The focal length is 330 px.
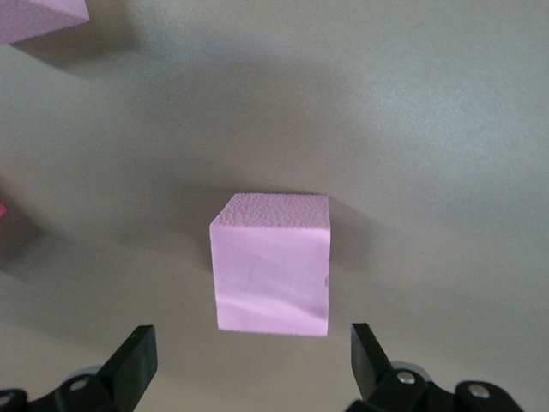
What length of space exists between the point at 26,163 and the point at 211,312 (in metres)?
0.169

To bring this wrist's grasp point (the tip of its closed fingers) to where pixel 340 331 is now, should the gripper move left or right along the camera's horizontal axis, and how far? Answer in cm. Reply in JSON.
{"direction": "right", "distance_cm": 5.7}

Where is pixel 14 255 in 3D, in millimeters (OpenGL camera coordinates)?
(-205, -37, -257)

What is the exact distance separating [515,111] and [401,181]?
0.070m

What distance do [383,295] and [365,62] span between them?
15.0cm

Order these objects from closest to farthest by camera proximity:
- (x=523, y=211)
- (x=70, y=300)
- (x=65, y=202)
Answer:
(x=523, y=211)
(x=65, y=202)
(x=70, y=300)

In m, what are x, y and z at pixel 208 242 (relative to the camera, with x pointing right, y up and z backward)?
(-0.047, -0.025, -0.232)

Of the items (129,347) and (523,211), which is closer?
(129,347)

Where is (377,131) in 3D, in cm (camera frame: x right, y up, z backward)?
(6.0, 4.4, -19.5)

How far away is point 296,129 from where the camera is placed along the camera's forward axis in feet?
0.658

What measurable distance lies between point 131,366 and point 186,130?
0.453 feet

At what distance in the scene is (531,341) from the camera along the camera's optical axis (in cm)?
22.5

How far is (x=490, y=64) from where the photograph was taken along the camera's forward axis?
177 mm

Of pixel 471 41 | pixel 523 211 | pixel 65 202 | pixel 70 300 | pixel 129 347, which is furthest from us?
pixel 70 300

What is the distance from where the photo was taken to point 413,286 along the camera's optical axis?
0.223m

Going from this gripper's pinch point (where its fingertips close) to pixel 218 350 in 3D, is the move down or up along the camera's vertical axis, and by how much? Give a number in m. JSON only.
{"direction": "down", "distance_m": 0.053}

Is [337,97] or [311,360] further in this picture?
[311,360]

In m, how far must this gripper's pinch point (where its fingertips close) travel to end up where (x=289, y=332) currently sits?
0.022

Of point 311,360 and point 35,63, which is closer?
point 35,63

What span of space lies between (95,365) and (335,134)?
27.5 cm

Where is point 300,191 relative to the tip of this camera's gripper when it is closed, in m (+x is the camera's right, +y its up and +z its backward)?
(0.026, 0.070, -0.049)

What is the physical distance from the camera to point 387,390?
0.098m

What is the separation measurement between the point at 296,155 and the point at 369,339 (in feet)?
0.378

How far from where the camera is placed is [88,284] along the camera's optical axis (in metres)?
0.257

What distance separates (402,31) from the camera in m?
0.177

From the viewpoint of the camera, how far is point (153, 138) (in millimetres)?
213

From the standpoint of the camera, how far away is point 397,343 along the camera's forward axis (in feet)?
0.784
